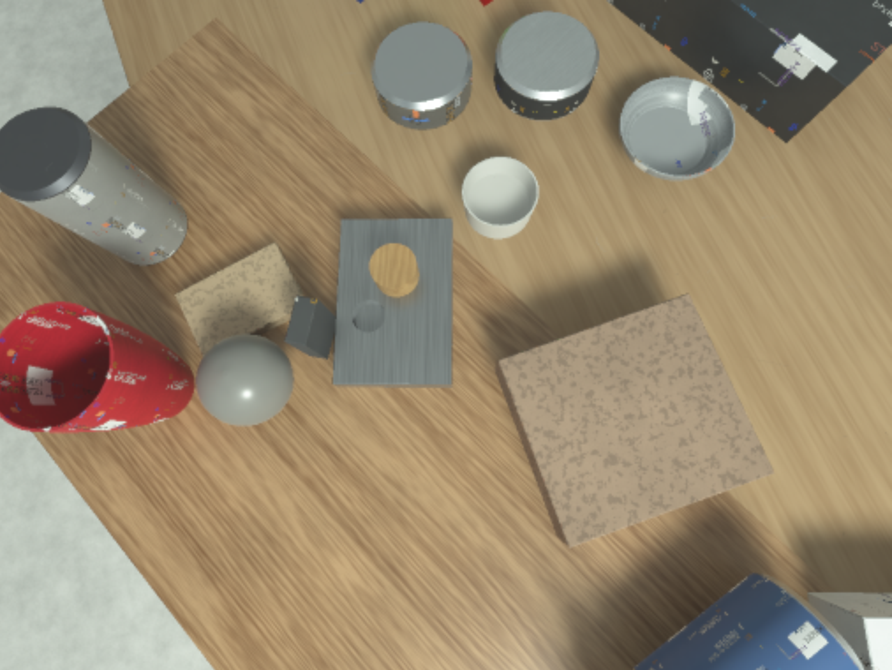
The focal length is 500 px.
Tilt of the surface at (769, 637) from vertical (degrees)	50°
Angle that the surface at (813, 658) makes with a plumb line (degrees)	79°
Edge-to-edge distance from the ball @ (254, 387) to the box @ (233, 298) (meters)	0.01 meters
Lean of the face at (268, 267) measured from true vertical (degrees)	90°
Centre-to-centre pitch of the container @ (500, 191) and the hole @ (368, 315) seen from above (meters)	0.14 meters
